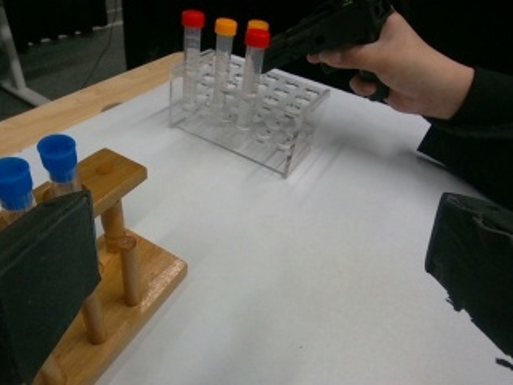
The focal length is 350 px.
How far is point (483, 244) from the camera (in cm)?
7.1
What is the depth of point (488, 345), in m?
0.242
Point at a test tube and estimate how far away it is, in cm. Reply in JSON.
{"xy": [193, 40], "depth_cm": 34.8}
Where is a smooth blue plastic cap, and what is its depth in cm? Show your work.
Location: (55, 146)
Opposite edges: (56, 135), (56, 180)
Size in pixels = 180 − 135 = 45 px
Real size ≈ 2.1 cm
Distance = focal length × real size / size in pixels = 350 × 2.1 / 45 = 16.3 cm
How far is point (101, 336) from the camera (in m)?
0.194
